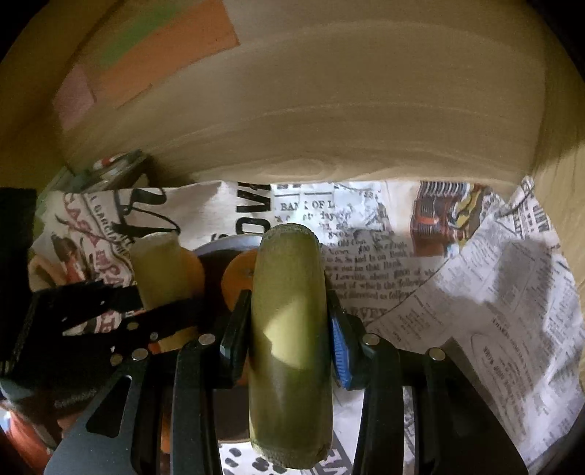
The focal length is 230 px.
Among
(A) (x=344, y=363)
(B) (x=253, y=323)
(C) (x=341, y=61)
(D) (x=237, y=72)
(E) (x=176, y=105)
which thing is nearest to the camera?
(A) (x=344, y=363)

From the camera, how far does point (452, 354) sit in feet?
0.389

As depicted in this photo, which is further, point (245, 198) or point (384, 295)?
point (245, 198)

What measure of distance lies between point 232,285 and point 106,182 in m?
0.220

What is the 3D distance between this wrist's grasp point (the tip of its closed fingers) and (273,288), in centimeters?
3.7

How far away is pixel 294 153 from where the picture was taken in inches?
8.88

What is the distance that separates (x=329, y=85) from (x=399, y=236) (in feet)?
0.533

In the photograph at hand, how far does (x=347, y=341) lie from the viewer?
0.076 m

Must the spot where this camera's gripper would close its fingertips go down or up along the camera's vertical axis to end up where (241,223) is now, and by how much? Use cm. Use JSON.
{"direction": "up", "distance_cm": 5.8}

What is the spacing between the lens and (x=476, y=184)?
18.2 centimetres

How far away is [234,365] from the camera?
0.224 feet

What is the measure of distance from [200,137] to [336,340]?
249 mm

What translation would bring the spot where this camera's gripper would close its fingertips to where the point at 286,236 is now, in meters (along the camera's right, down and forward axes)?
(-0.001, -0.039, -0.016)

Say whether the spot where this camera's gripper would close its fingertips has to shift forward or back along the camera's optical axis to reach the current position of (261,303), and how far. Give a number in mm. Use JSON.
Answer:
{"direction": "back", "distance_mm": 34}

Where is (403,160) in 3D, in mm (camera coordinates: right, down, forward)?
(120, -83, 198)

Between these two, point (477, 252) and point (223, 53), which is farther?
point (477, 252)

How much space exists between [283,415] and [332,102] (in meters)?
0.222

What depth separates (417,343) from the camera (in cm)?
13.6

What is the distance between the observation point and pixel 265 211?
258 mm

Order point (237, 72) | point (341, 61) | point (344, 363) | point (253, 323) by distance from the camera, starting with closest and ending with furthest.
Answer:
point (344, 363), point (253, 323), point (341, 61), point (237, 72)

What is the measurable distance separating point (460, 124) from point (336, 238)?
0.179 meters

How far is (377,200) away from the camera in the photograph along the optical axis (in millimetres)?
228

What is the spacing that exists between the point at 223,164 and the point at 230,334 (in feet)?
0.738

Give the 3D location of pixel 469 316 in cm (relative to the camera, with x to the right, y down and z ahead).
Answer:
(15.3, 6.2, 13.4)

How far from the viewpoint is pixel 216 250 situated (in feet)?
0.753

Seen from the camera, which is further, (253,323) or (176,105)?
(176,105)

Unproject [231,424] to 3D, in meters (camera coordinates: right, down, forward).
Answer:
(-0.039, 0.129, 0.118)
